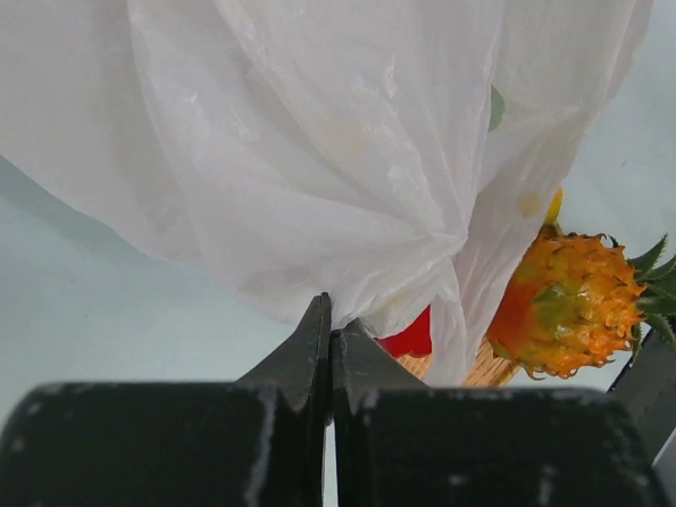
the plastic bag at pixel 309,125 observed depth - 17 cm
the surface at 406,64 observed depth - 18 cm
the surface at 21,340 observed depth - 25 cm
the surface at 427,85 observed depth - 18 cm
the surface at 489,274 observed depth - 20 cm
